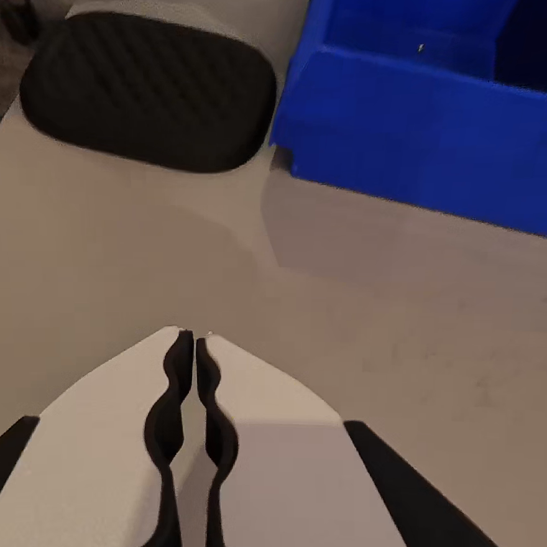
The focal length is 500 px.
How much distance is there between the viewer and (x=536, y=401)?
0.318 m

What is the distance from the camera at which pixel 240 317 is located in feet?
1.044

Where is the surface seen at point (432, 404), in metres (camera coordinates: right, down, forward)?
(0.093, 0.081, 0.305)

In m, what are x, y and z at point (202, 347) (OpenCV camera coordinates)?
(-0.017, 0.018, 0.117)

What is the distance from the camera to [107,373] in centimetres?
10.0

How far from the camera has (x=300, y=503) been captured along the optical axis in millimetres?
73

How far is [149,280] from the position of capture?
1.058 ft

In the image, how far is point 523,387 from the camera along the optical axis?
0.322m

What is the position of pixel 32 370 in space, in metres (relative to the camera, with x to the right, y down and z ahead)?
(-0.144, 0.057, 0.275)

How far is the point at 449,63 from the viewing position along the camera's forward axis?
1.555 ft

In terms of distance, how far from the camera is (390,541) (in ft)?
0.226

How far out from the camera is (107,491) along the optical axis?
7.0 centimetres
